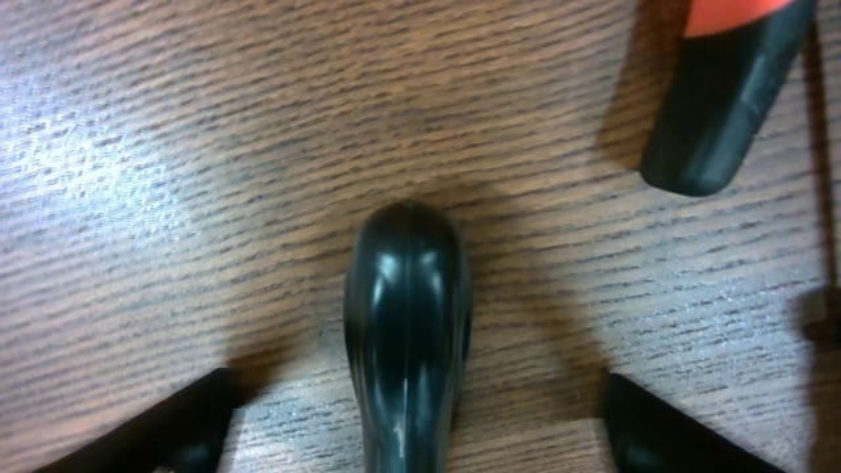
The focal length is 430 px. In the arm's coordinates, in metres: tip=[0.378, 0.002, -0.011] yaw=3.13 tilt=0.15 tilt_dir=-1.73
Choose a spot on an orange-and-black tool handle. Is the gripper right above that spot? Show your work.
Orange-and-black tool handle: pixel (745, 33)
Going straight down, the gripper lands at: (415, 391)
Error right in the picture ≈ 0.047 m
Error up in the picture ≈ 0.072 m
Picture right, in the arm's axes = (cos(yaw), sin(yaw)) = (cos(3.13), sin(3.13)) = (-1.000, 0.012)
Picture up, in the arm's axes = (-sin(yaw), cos(yaw)) = (-0.012, -1.000)
Move = error right · picture right + error up · picture up = 0.047 · (-1.000, 0.012) + 0.072 · (-0.012, -1.000) = (-0.048, -0.071) m
New position = tip + move = (0.378, 0.002) + (-0.048, -0.071) = (0.330, -0.069) m
Length of the move = √((-0.048)² + (-0.071)²) = 0.086 m
Lined up (within 0.02 m)? 0.086 ≥ 0.02, so no
